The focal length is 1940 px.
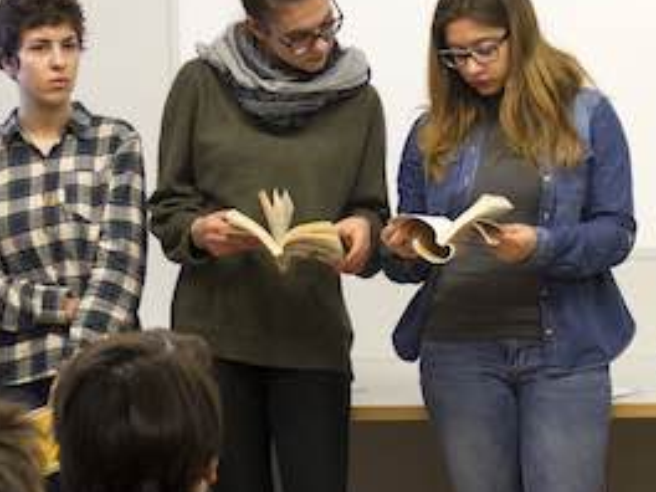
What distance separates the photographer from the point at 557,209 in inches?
140

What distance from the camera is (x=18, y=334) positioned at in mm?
3705

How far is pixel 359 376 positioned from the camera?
14.8 feet

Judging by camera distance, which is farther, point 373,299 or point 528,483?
point 373,299

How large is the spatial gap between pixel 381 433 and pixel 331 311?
1.10 m

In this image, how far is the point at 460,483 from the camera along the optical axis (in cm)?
362

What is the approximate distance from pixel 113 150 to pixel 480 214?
2.68ft

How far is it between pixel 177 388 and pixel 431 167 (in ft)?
5.25

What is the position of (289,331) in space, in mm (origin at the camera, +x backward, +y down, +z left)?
(-3617, 159, 71)

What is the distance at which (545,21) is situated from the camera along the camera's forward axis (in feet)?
14.6

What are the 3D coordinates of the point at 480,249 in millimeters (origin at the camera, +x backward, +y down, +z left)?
(-3605, 7, -285)

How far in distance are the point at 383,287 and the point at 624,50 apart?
0.80 m

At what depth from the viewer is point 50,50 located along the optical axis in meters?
3.72

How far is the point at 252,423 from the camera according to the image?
3.65 metres

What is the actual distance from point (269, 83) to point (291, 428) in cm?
64

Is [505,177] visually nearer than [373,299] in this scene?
Yes

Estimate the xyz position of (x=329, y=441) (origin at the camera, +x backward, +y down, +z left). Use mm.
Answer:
(-3612, 362, -3)

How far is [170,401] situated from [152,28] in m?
2.70

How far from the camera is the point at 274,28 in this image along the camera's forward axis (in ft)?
11.8

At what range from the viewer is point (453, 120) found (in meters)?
3.63
